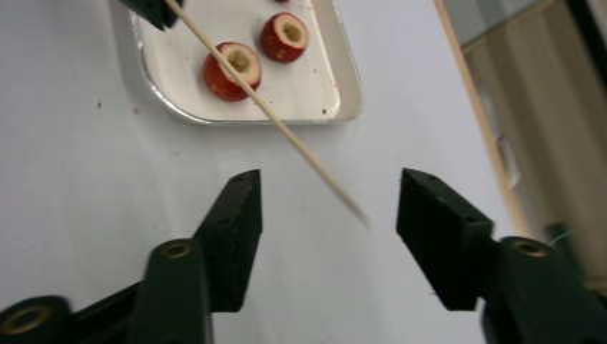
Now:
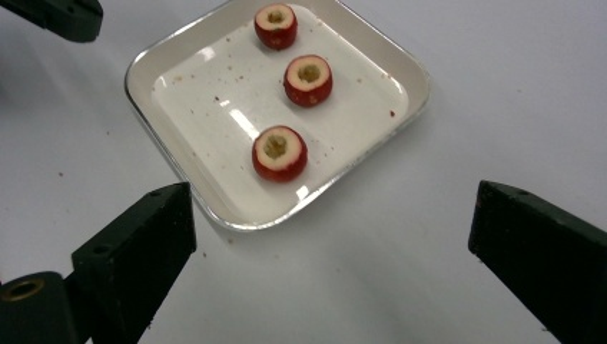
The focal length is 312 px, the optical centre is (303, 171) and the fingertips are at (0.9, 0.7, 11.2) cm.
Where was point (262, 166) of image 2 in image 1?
[217, 67]
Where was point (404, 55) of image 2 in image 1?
[355, 78]
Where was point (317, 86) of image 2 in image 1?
[293, 46]
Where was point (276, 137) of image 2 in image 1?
[242, 56]
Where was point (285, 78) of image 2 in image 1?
[272, 19]
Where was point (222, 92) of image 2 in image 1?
out of view
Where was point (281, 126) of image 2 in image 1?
[251, 51]
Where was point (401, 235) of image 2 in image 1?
[288, 198]
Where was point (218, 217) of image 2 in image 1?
[146, 74]
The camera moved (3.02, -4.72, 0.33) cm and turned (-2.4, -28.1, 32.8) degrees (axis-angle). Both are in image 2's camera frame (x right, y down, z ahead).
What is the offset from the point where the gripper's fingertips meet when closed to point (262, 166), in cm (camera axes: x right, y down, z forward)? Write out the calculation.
Same point in image 1: (217, 67)
Lens distortion: small
Corrected for the turn = (217, 67) rotated by (2.4, 28.1, -32.8) degrees = (320, 78)
Disparity in y = 78 - 166 = -88 px
Pixels from centre = 78 - 171 = -93 px
Depth = (focal length × move down - pixels from centre × move ahead) / disparity = (312 × (-4.72) - (-93) × 0.33) / (-88) = (-1472.64 - (-30.69)) / (-88) = -1441.95 / (-88) = 16.4 cm
Right of the camera = (x - centre x) × depth / focal length = (262 - 303) × 16.4 / 312 = -2.2 cm
Down from the camera = (y - centre y) × depth / focal length = (166 - 171) × 16.4 / 312 = -0.3 cm
From the fingertips = (right, down, depth) - fingertips = (-2.2, -0.3, 16.4) - (0.9, 0.7, 11.2) = (-3.1, -1.0, 5.2) cm
Between the fingers? no
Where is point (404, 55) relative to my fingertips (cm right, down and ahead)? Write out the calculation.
Same point in image 1: (355, 78)
Lens distortion: small
Corrected for the turn = (355, 78) rotated by (2.4, 28.1, -32.8) degrees = (451, -18)
Disparity in y = -18 - 55 = -73 px
Pixels from centre = -18 - 171 = -189 px
Depth = (focal length × move down - pixels from centre × move ahead) / disparity = (312 × (-4.72) - (-189) × 0.33) / (-73) = (-1472.64 - (-62.37)) / (-73) = -1410.27 / (-73) = 19.3 cm
Right of the camera = (x - centre x) × depth / focal length = (404 - 303) × 19.3 / 312 = 6.2 cm
Down from the camera = (y - centre y) × depth / focal length = (55 - 171) × 19.3 / 312 = -7.2 cm
From the fingertips = (right, down, depth) - fingertips = (6.2, -7.2, 19.3) - (0.9, 0.7, 11.2) = (5.3, -7.9, 8.1) cm
Between the fingers? no
